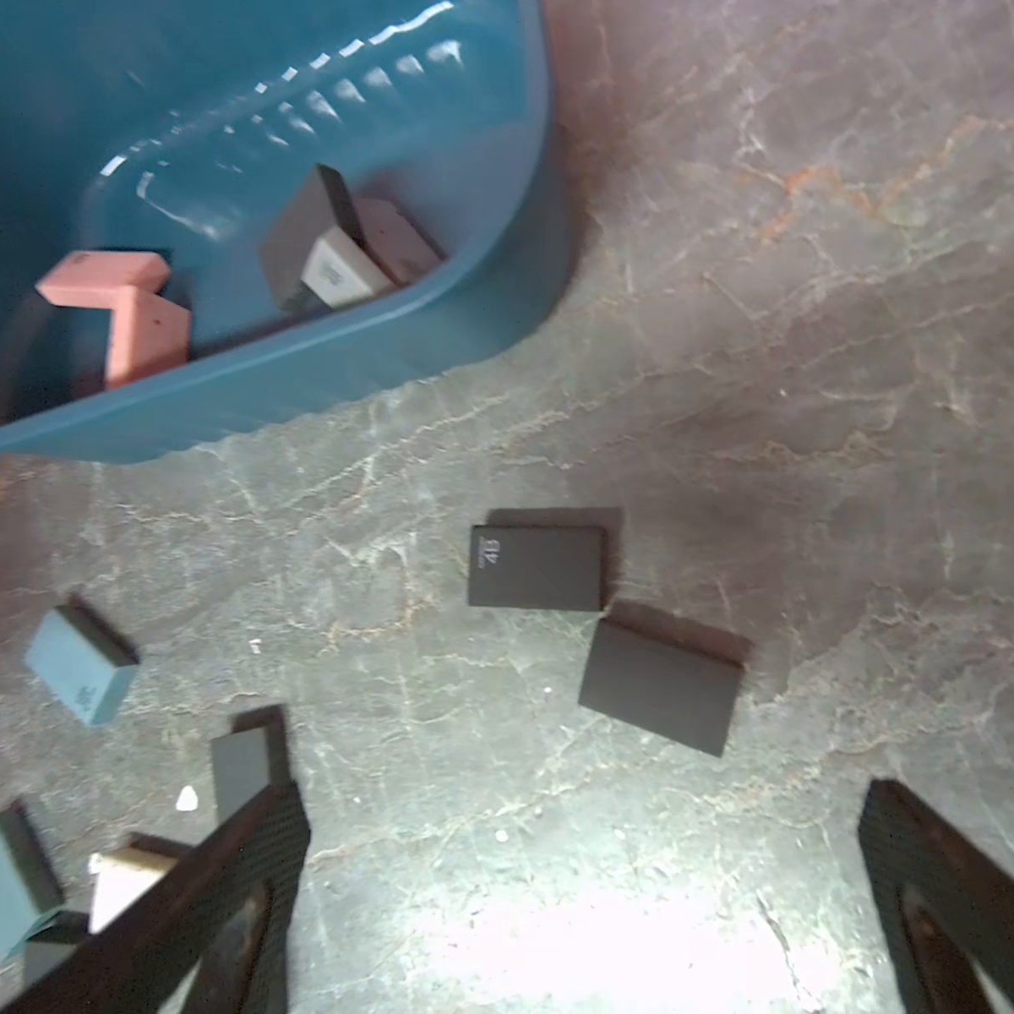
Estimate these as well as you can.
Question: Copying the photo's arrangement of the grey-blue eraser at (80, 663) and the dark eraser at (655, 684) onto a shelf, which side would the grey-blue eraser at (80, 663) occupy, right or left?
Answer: Left.

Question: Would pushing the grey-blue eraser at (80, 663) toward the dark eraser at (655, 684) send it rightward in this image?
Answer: Yes.

